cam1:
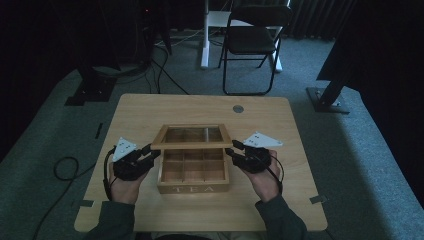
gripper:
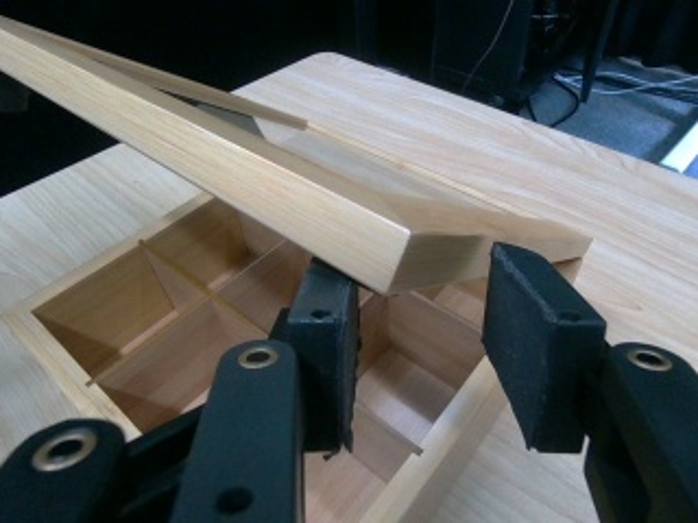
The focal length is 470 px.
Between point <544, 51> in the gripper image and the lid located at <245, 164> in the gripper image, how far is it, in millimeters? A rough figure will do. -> The Euclidean distance from the lid located at <245, 164> in the gripper image to point <544, 51> in the gripper image measures 1849 mm.
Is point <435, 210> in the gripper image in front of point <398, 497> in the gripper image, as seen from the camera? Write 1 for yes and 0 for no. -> 1
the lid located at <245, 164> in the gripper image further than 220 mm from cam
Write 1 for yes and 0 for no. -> 0
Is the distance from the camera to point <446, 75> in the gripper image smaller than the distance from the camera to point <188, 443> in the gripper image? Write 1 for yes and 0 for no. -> 0
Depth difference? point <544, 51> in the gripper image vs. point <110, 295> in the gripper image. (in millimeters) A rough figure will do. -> How much farther point <544, 51> in the gripper image is than point <110, 295> in the gripper image from the camera: 1349 mm.
